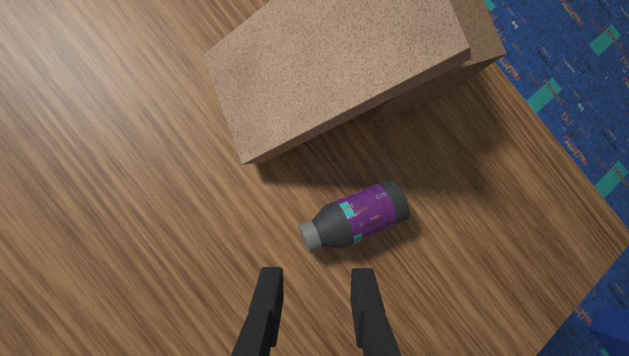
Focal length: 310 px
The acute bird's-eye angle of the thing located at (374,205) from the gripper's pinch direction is 23 degrees.
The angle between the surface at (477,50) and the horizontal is 0 degrees.
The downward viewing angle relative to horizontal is 78 degrees.
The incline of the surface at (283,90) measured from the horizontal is 40 degrees.
